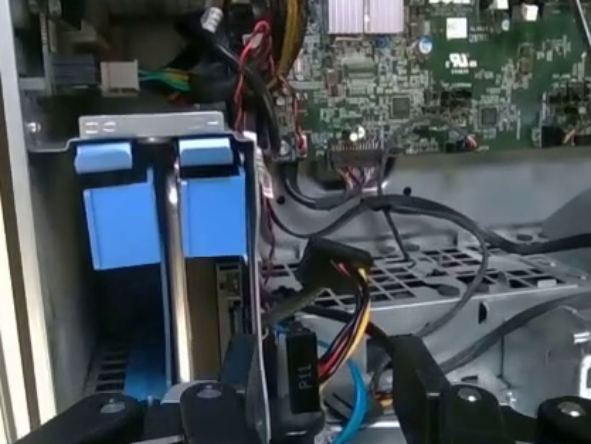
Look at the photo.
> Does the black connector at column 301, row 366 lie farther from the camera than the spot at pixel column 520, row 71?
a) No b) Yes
a
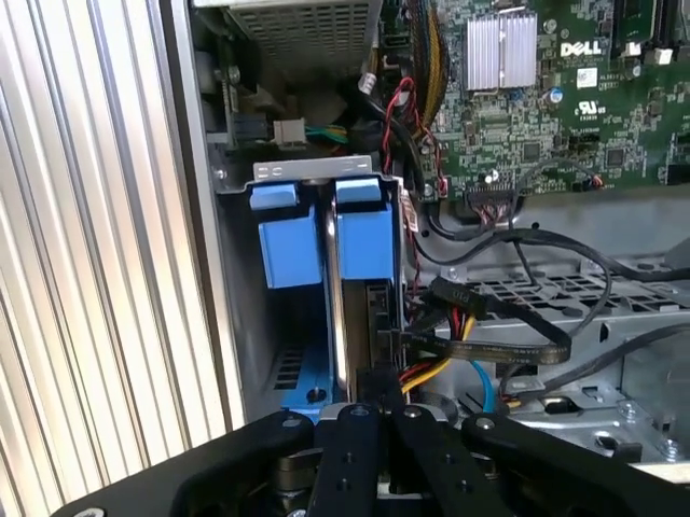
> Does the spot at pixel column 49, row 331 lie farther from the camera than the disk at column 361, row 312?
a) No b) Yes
b
